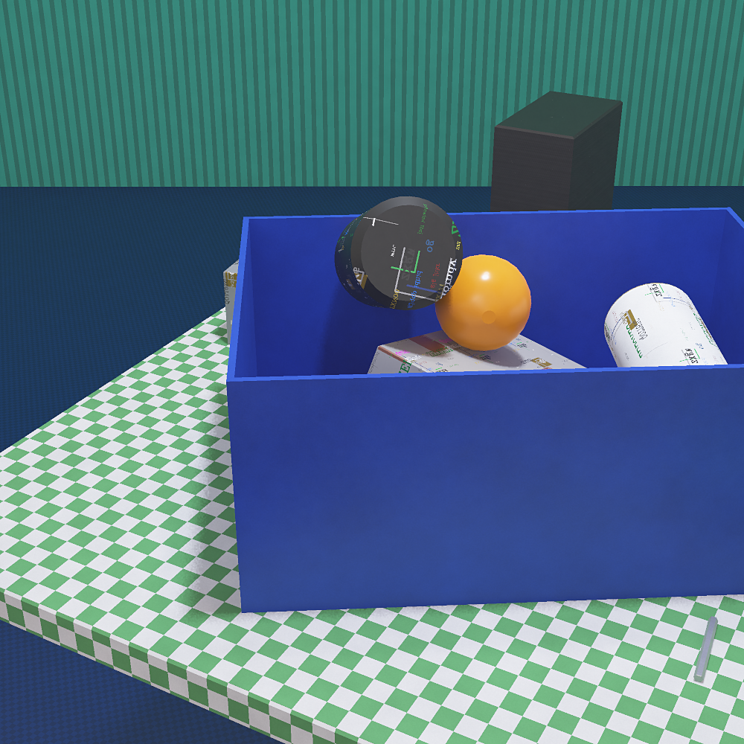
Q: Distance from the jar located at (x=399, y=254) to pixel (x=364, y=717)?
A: About 11.2 inches, straight-line.
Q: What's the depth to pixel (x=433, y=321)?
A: About 37.2 inches.
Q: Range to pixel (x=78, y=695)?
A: That's 69.3 inches.
